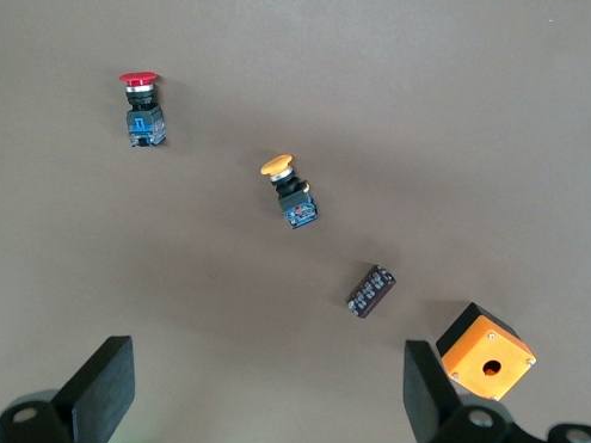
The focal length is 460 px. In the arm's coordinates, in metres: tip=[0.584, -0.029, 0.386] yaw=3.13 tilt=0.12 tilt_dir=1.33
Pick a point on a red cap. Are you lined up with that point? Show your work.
Red cap: at (137, 79)
Going straight down, the gripper lands at: (300, 159)
Offset right in the image: about -0.170 m
Offset up in the image: about 0.093 m
Image right, in the arm's axes = (cos(yaw), sin(yaw)) = (cos(3.13), sin(3.13)) = (-1.000, 0.012)
Image up, in the arm's axes = (-sin(yaw), cos(yaw)) = (-0.012, -1.000)
Move = offset right * image right + offset up * image up = -0.170 * (-1.000, 0.012) + 0.093 * (-0.012, -1.000) = (0.169, -0.095) m
Goal = tip + move = (0.584, -0.029) + (0.169, -0.095) = (0.753, -0.124) m
Distance to move = sqrt(0.169^2 + (-0.095)^2) = 0.194 m
Lined up (within 0.02 m)? 0.194 >= 0.02, so no
